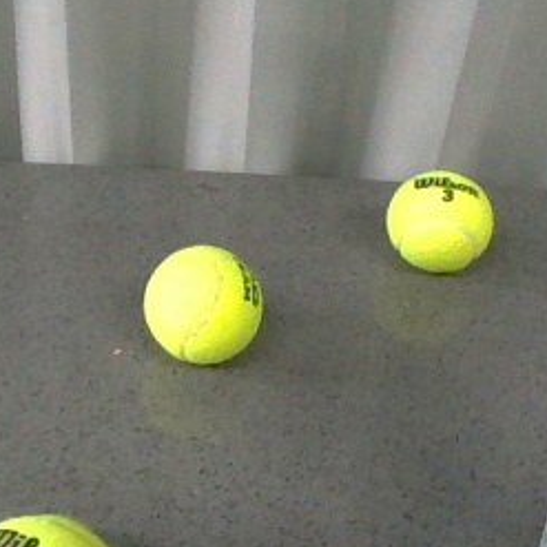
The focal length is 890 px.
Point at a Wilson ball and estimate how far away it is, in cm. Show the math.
Position in the image: (439, 209)
Endpoints: (386, 221), (492, 221)
Size in the image = 492 - 386 = 106 px
Real size ≈ 6.8 cm
Distance = focal length × real size / size in the image = 890 × 6.8 / 106 = 57.1 cm
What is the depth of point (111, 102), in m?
0.69
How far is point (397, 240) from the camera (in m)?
0.60
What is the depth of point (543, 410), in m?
0.49
